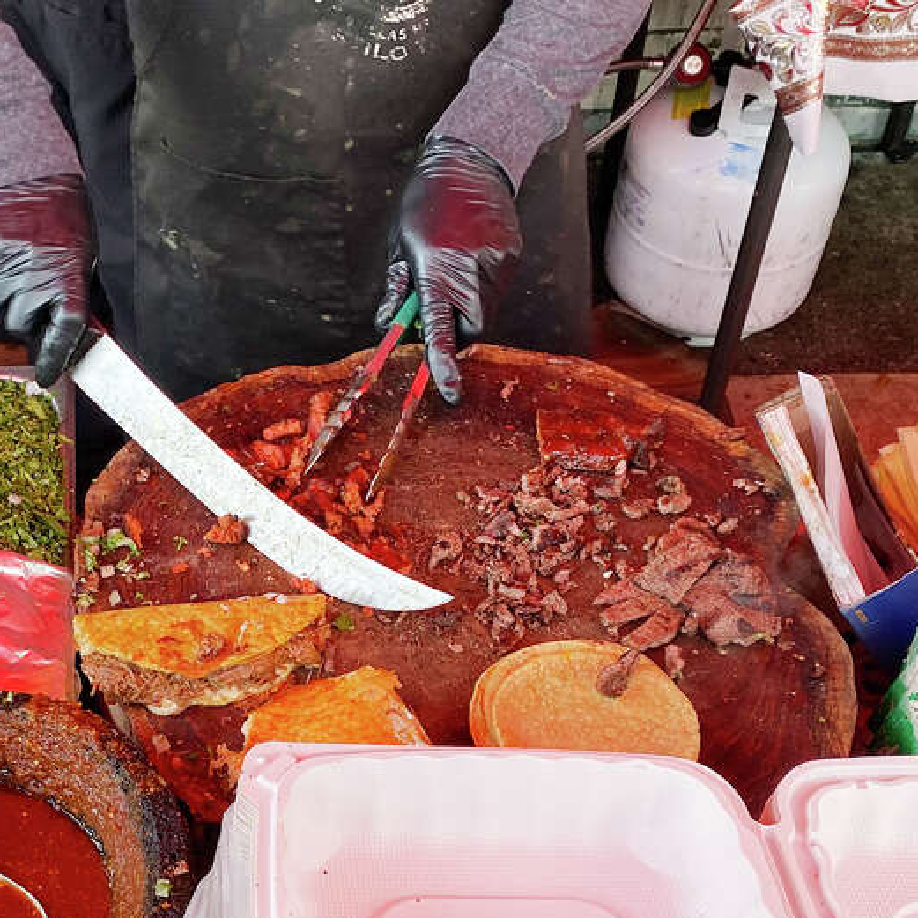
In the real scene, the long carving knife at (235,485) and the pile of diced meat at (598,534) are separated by 23 centimetres, point to point.
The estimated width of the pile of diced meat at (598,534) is 20 centimetres.
